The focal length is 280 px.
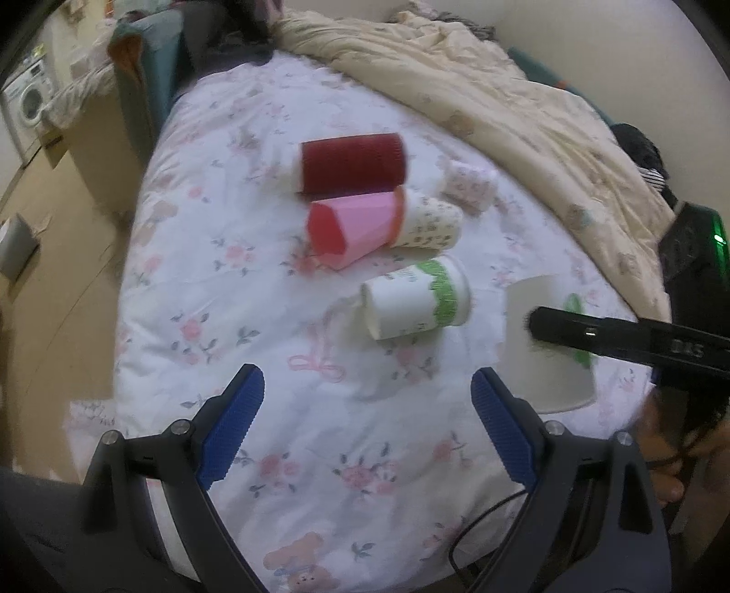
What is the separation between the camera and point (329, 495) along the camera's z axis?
0.175 meters

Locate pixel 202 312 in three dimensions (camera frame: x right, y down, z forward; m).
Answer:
(-0.146, 0.017, 0.219)

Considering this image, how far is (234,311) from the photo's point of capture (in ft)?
0.751

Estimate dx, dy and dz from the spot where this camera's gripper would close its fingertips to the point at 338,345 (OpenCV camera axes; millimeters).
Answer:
(-25, 11, 113)

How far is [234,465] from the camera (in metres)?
0.159

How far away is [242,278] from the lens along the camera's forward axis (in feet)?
0.808

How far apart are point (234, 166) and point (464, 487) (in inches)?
17.36

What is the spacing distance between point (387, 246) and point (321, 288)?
0.094 m

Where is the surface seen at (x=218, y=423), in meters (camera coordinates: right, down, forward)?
(-0.046, 0.041, 0.072)

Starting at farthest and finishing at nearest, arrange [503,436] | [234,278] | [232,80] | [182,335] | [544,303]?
1. [232,80]
2. [234,278]
3. [182,335]
4. [544,303]
5. [503,436]

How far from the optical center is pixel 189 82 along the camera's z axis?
1.135ft

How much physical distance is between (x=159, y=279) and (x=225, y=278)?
0.221 ft

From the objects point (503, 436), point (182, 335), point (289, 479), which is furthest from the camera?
point (182, 335)

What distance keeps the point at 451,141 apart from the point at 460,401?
45.8 cm

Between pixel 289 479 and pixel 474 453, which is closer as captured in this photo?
pixel 289 479

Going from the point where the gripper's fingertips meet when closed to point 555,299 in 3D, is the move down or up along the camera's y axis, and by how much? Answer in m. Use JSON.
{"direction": "up", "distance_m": 0.031}

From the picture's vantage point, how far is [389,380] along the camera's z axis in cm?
24.1

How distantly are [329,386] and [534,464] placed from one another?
185 mm

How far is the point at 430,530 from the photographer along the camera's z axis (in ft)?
0.539

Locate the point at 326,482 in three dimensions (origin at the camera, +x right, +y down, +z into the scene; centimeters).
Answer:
(-3.1, 14.7, 18.0)

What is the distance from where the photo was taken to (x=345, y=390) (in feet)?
0.739

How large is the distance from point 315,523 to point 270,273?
8.86 inches

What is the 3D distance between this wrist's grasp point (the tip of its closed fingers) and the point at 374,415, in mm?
113

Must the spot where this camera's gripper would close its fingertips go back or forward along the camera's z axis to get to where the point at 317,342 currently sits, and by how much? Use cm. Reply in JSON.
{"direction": "forward", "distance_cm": 10.9}

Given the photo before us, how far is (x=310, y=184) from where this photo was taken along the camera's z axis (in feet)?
0.947

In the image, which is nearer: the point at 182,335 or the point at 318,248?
the point at 182,335

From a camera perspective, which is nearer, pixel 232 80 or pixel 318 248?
pixel 318 248
